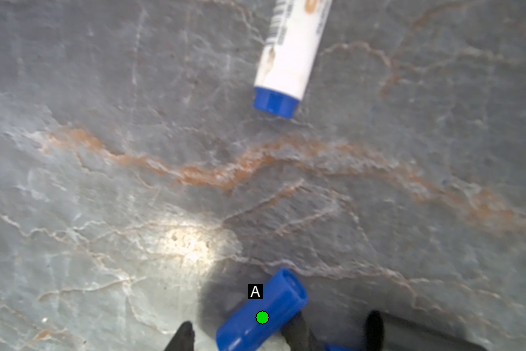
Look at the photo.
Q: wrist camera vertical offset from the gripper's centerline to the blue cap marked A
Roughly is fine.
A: Up by 1 cm
